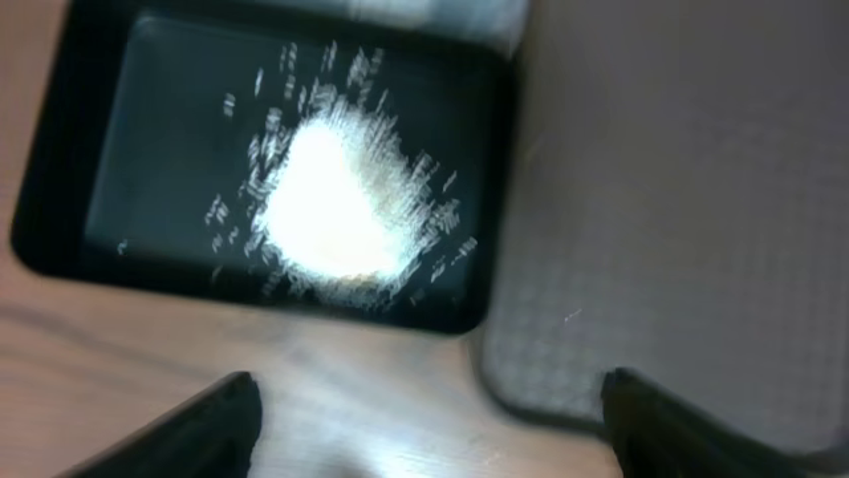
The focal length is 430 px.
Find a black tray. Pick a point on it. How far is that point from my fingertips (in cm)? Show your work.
Where the fingertips would meet: at (423, 392), depth ≈ 9.5 cm
Black tray: at (139, 163), depth ≈ 27.8 cm
Forward = object depth - fingertip depth = 27.8 - 9.5 = 18.3 cm
Right of the fingertips ≈ -18.7 cm
Down from the fingertips ≈ -8.3 cm
Total distance = √(forward² + right² + down²) = √(18.3² + (-18.7)² + (-8.3)²) = 27.4 cm
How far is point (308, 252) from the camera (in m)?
0.281
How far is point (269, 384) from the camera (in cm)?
27.7
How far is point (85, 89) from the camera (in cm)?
26.1
